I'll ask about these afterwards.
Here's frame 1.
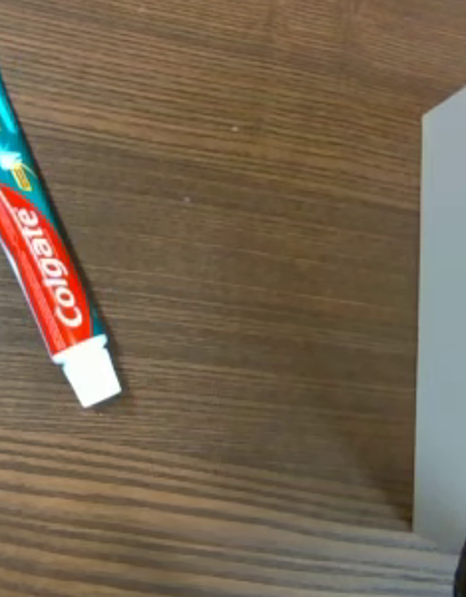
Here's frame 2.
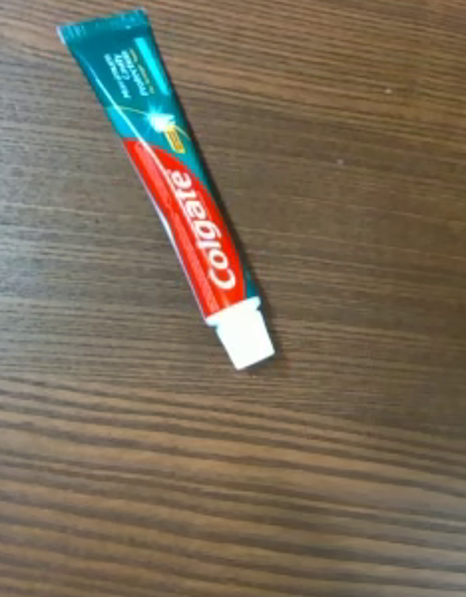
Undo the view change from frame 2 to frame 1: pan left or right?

left

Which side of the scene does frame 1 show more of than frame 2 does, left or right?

right

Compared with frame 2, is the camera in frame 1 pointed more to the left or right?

right

